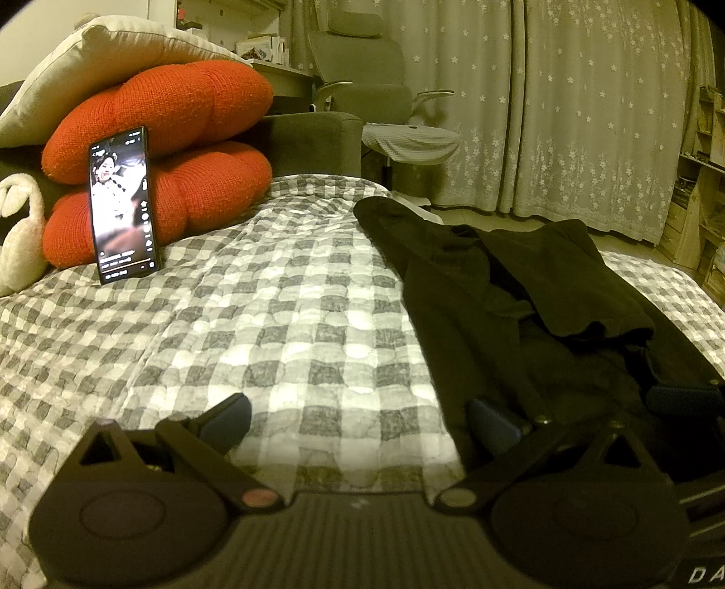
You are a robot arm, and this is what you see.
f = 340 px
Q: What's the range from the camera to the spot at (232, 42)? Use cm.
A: 121.3 cm
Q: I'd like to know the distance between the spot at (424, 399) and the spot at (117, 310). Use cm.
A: 25.5 cm
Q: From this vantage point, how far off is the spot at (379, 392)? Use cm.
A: 15.7 cm
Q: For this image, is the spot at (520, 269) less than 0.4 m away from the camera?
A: yep
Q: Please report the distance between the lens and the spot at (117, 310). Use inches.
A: 9.3 in
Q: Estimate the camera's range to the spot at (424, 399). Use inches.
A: 6.1 in
